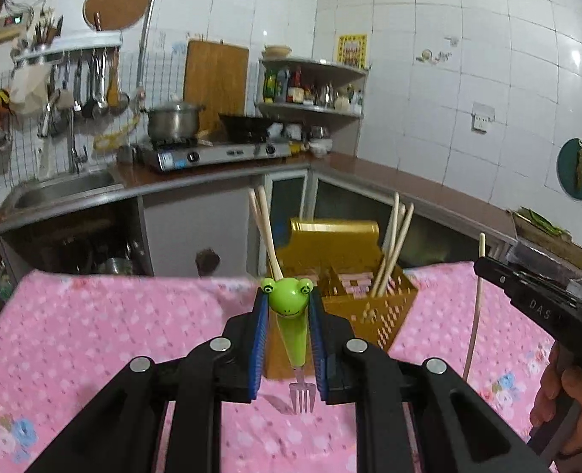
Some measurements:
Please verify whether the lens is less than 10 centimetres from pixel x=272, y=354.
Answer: no
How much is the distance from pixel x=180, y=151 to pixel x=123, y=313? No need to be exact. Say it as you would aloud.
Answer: seventy-eight centimetres
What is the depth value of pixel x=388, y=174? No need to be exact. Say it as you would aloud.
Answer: one hundred forty-one centimetres
